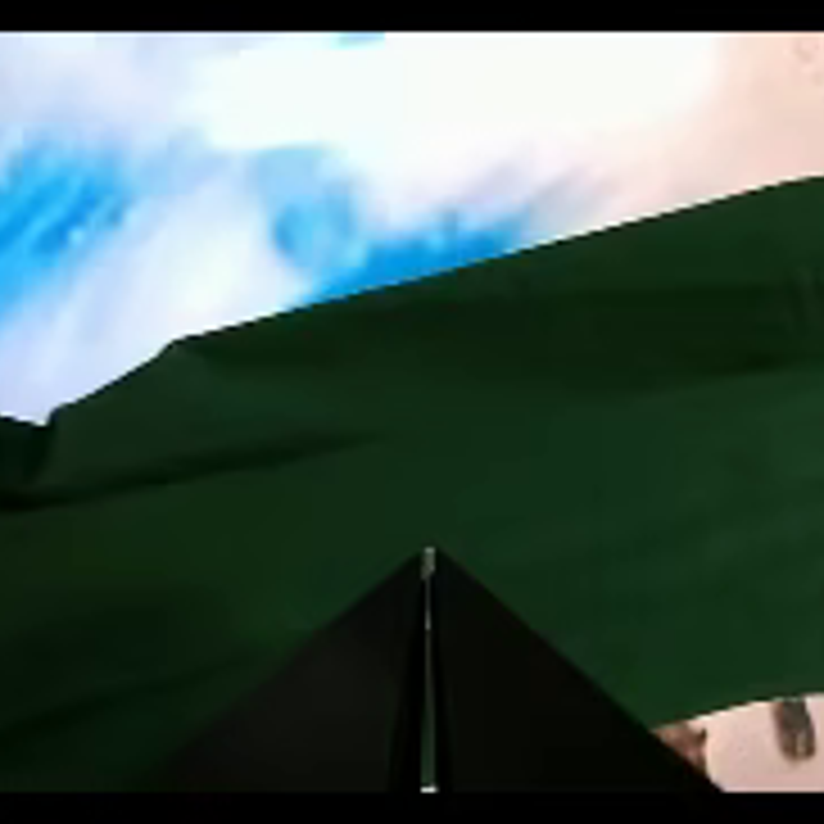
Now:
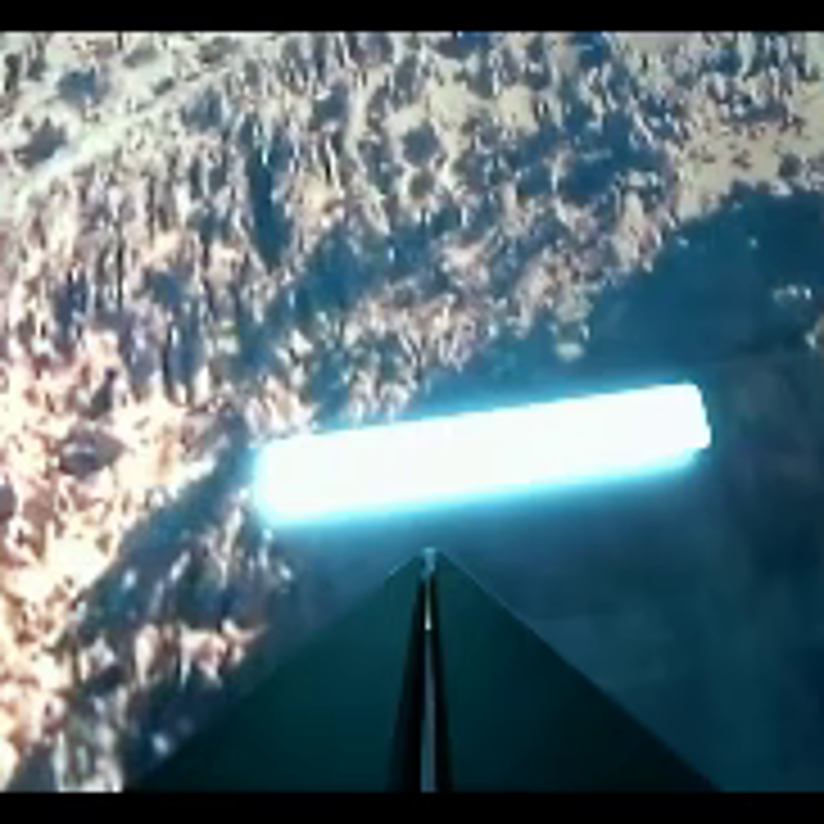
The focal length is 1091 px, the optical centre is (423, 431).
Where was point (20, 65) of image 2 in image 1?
out of view
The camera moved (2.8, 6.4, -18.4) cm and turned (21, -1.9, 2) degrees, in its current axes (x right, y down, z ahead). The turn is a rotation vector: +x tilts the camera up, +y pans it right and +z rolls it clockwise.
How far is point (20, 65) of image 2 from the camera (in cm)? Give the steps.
Match in image 1: out of view, so can't triangulate
Depth: about 49.0 cm
